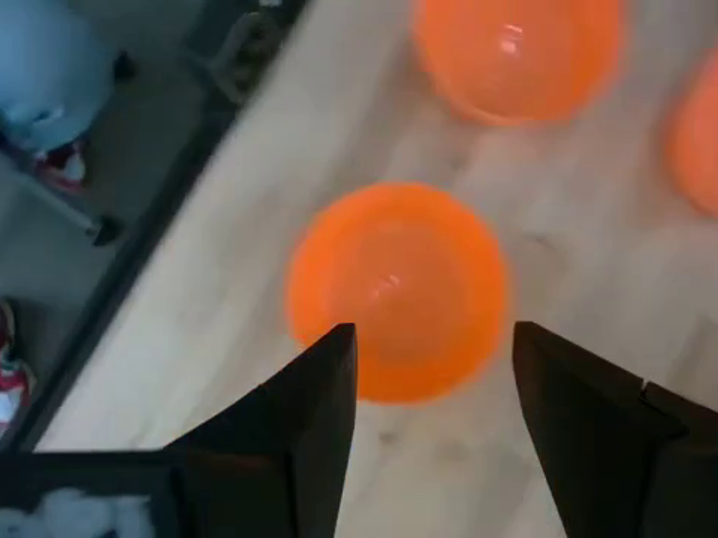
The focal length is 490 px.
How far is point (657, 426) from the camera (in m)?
0.063
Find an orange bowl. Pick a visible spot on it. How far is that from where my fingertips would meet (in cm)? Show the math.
Where the fingertips would meet: pixel (449, 353), depth ≈ 10.9 cm
Orange bowl: pixel (397, 292), depth ≈ 30.2 cm
Forward = object depth - fingertip depth = 30.2 - 10.9 = 19.3 cm
Right of the fingertips ≈ -1.4 cm
Down from the fingertips ≈ -0.5 cm
Straight-line distance = sqrt(forward^2 + right^2 + down^2) = sqrt(19.3^2 + (-1.4)^2 + (-0.5)^2) = 19.4 cm
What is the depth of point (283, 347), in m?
0.300
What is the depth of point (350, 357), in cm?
9.2
